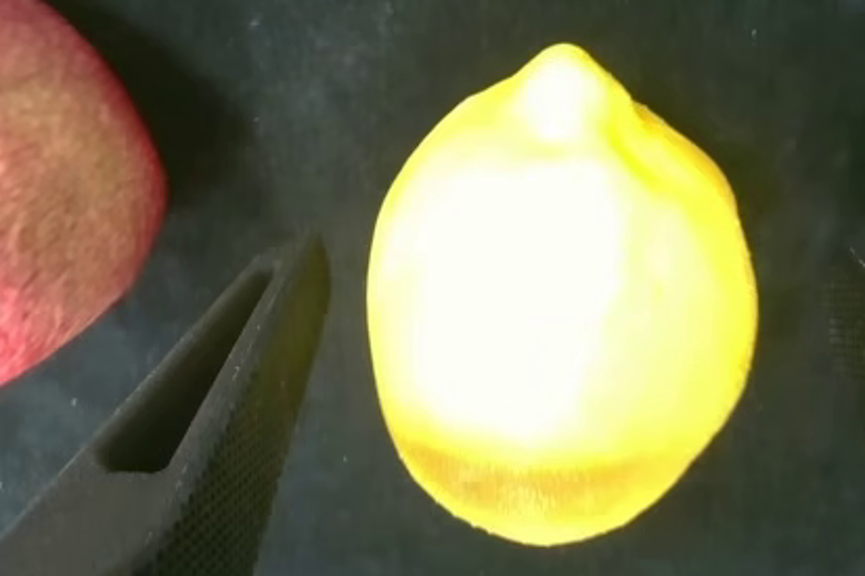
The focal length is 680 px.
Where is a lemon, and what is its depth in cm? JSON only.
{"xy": [562, 288], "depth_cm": 8.1}
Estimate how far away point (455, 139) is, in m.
0.093
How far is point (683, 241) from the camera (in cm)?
8.4
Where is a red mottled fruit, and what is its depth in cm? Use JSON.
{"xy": [9, 166], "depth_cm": 9.5}
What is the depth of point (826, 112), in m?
0.125
